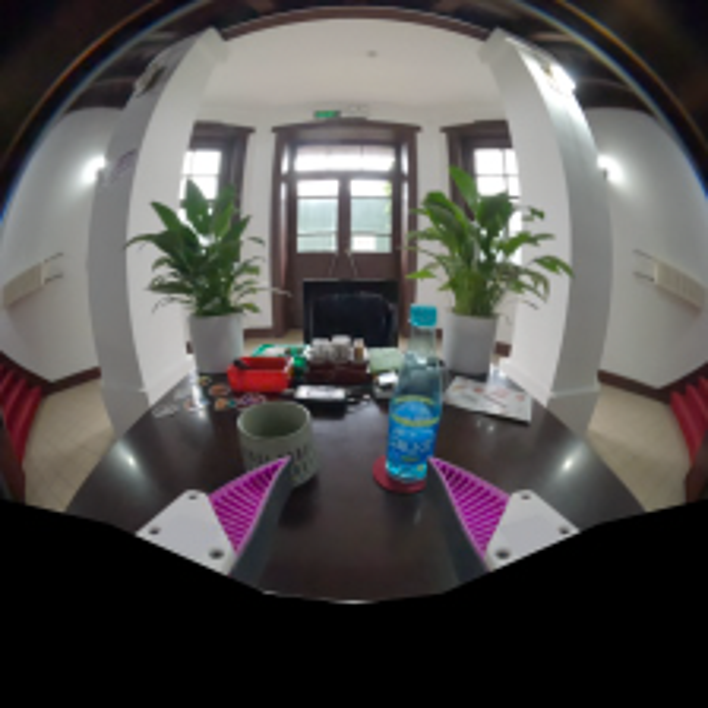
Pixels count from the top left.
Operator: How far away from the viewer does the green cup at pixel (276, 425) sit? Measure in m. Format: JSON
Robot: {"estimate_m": 0.384}
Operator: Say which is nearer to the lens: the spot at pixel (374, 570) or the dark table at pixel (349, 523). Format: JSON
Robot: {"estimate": "spot at pixel (374, 570)"}
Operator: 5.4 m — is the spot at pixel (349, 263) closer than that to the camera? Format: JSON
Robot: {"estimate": true}
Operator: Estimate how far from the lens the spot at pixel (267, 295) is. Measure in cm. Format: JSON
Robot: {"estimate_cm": 346.1}
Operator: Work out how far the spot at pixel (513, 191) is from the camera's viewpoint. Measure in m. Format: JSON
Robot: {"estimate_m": 2.517}
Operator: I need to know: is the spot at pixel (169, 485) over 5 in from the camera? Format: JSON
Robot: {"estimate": true}
